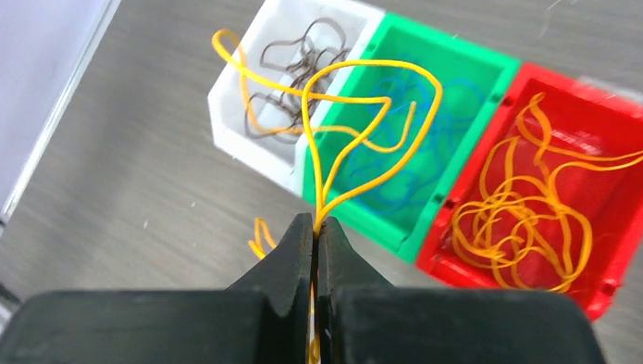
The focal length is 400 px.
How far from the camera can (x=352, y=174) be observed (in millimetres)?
406

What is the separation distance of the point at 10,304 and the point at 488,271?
59.4 centimetres

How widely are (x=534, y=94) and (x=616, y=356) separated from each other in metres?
0.216

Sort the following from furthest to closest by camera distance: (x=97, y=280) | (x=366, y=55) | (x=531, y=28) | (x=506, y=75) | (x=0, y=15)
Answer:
(x=0, y=15) > (x=97, y=280) > (x=531, y=28) > (x=366, y=55) > (x=506, y=75)

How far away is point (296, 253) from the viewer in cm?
10.2

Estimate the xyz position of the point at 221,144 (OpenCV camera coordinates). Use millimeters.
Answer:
(-106, -40, 426)

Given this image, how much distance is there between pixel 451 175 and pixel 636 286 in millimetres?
178

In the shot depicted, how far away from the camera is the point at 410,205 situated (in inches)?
15.10

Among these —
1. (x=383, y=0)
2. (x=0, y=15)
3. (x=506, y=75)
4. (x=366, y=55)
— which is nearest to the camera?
(x=506, y=75)

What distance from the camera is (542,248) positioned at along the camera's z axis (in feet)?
1.108

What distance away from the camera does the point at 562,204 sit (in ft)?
1.115

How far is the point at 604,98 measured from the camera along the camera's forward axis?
0.279 m

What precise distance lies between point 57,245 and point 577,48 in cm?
63.6

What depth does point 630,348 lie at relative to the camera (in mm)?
311

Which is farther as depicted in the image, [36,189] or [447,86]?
[36,189]

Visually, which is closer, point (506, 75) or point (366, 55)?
point (506, 75)

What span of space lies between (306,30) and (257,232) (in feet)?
0.725

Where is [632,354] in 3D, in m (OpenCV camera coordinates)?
(0.242, 0.134, 0.310)

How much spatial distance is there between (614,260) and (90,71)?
0.637m

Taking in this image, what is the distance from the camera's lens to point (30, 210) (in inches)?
21.59

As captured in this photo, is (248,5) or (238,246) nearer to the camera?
(238,246)

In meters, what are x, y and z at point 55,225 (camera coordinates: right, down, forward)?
(-0.352, 0.057, 0.528)

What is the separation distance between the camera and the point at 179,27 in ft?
1.722
